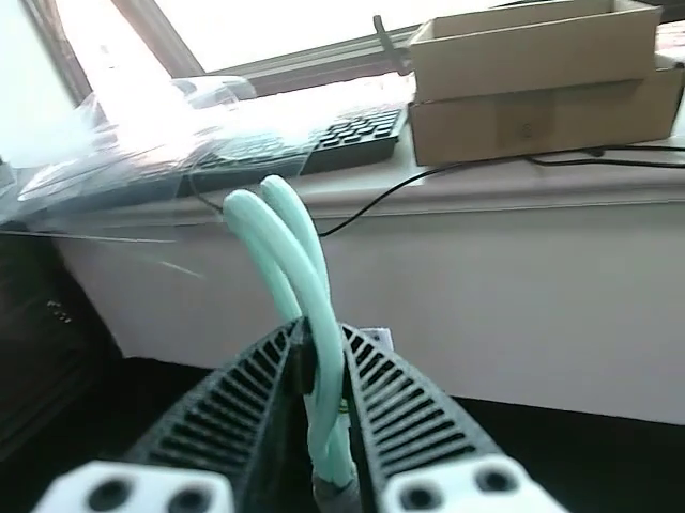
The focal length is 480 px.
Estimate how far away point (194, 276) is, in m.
0.543
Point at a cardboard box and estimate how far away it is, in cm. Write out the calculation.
Position in the image: (546, 45)
Edges: (412, 60), (655, 33)
Apparent span = √((655 - 412)² + (60 - 33)²) = 244 px
Actual span ≈ 14.5 cm
Depth = focal length · actual span / apparent span = 480 · 14.5 / 244 = 28.5 cm
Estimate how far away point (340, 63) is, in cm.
73.9
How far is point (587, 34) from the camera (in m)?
0.298
